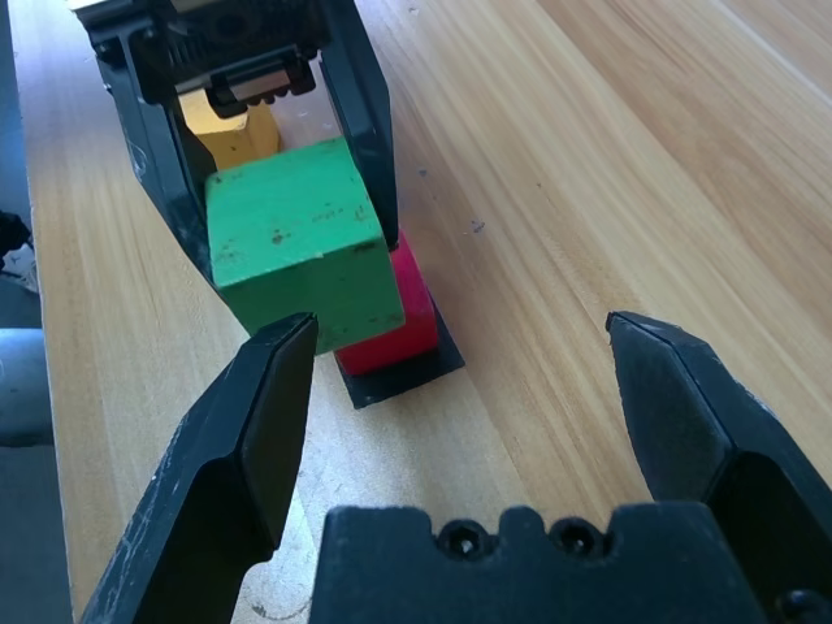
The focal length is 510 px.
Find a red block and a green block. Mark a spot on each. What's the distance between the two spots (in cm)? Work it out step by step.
Red block: at (415, 333), depth ≈ 21.4 cm
Green block: at (302, 242), depth ≈ 12.3 cm
Difference across the image ≈ 3.9 cm
Depth difference = 21.4 - 12.3 = 9.1 cm
Total distance = sqrt(difference across the image^2 + depth difference^2) = sqrt(3.9^2 + 9.1^2) = 9.9 cm
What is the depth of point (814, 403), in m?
0.198
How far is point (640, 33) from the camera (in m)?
0.295
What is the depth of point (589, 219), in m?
0.244
